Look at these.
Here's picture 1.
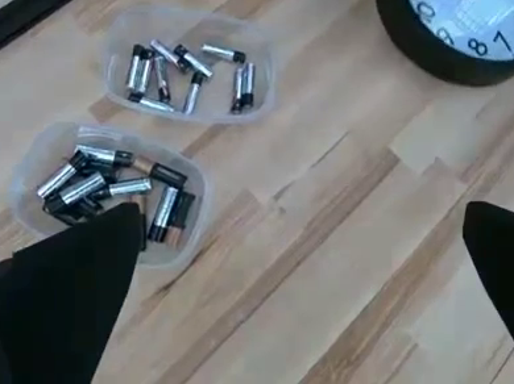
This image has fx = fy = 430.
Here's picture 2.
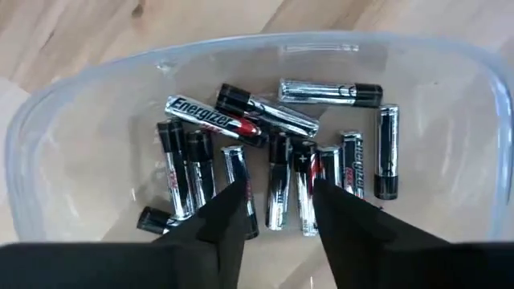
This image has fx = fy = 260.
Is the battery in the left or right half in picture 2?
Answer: right
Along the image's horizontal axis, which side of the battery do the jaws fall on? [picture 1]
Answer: right
